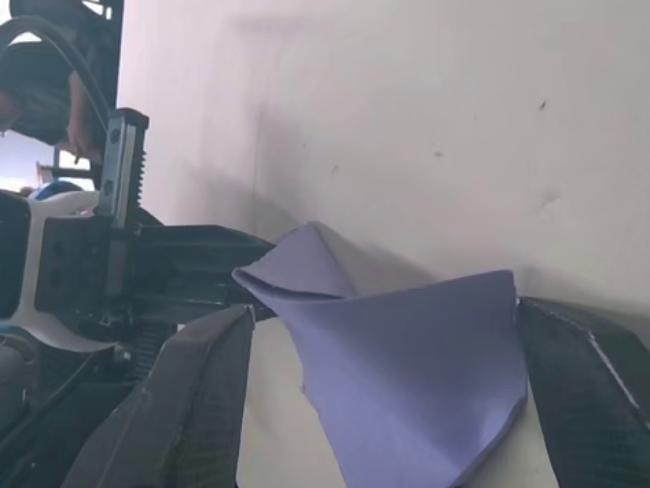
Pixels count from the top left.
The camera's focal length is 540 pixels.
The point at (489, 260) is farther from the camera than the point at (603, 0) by 0.022 m.
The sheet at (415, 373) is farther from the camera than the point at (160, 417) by 0.046 m.
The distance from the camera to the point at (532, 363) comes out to 0.088 m.
